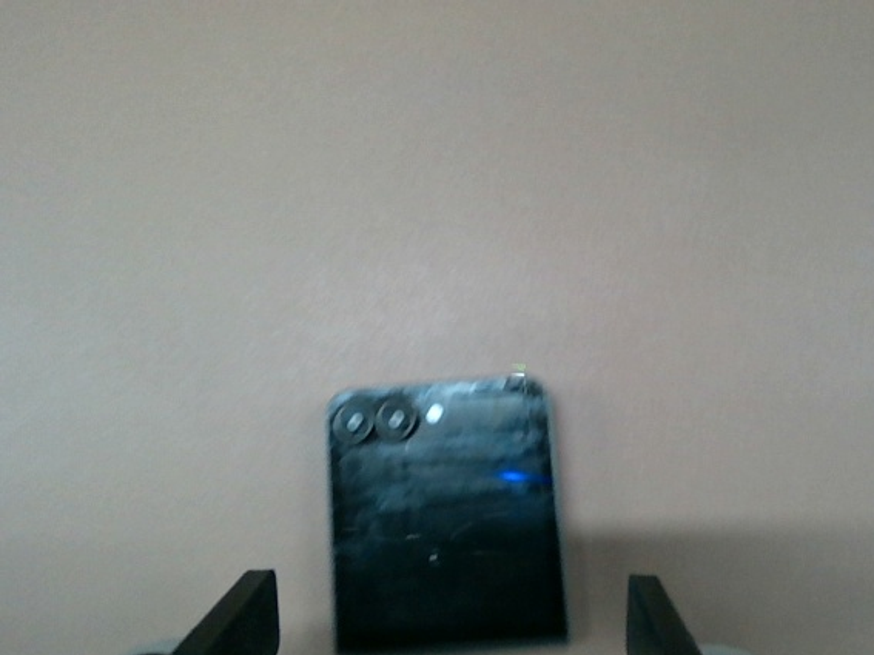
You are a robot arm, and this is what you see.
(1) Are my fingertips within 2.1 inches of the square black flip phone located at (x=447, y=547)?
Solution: Yes.
